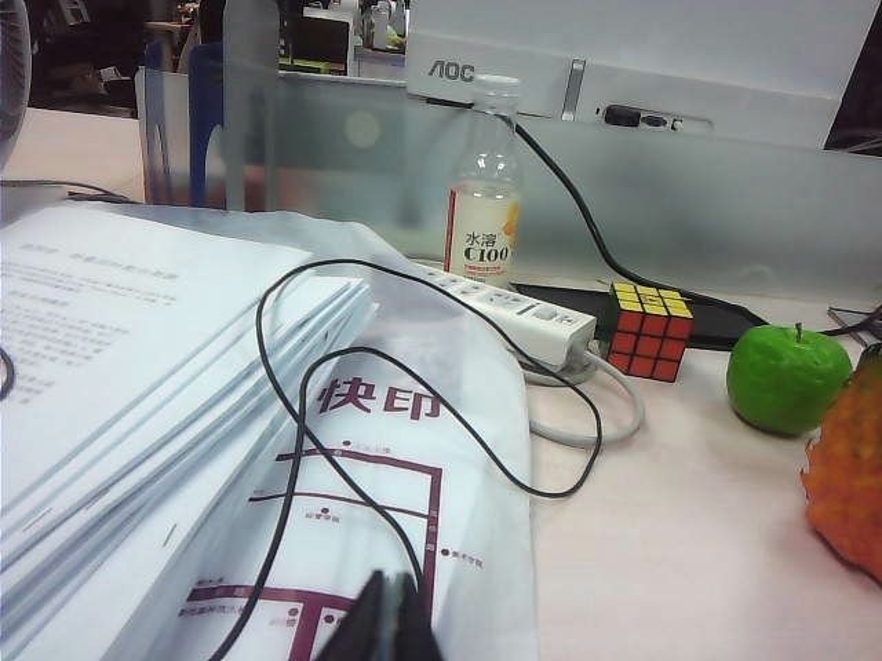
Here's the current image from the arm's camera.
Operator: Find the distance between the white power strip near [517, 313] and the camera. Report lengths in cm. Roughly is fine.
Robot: Along the camera's viewing axis, the white power strip near [517, 313] is 49 cm out.
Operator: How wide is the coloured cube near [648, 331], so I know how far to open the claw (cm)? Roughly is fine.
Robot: Edge to edge, the coloured cube near [648, 331] spans 6 cm.
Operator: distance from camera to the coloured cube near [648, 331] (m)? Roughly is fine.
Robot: From the lens, the coloured cube near [648, 331] is about 0.49 m away.
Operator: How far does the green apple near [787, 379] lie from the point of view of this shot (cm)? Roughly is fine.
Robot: The depth of the green apple near [787, 379] is 43 cm.
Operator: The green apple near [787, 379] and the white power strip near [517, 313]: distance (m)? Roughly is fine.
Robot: In the real scene, the green apple near [787, 379] and the white power strip near [517, 313] are separated by 0.19 m, point to point.
